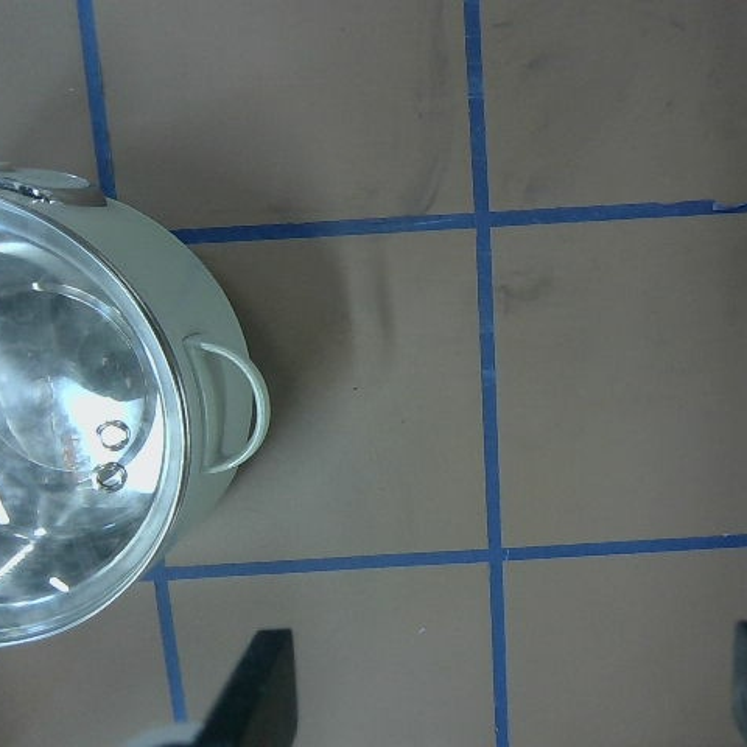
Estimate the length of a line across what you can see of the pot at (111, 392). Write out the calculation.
Physical size ≈ 22.4 cm
Edge pixels: (111, 199), (111, 601)
Apparent size = 601 − 199 = 402 px
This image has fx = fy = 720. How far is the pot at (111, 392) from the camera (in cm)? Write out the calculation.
Distance from the camera = focal length × physical size ÷ apparent size = 720 × 22.4 ÷ 402 = 40.1 cm
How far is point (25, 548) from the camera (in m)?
0.42
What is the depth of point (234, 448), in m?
0.42
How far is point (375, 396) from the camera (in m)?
0.50
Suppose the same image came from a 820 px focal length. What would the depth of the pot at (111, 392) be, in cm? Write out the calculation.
Distance from the camera = focal length × physical size ÷ apparent size = 820 × 22.4 ÷ 402 = 45.7 cm
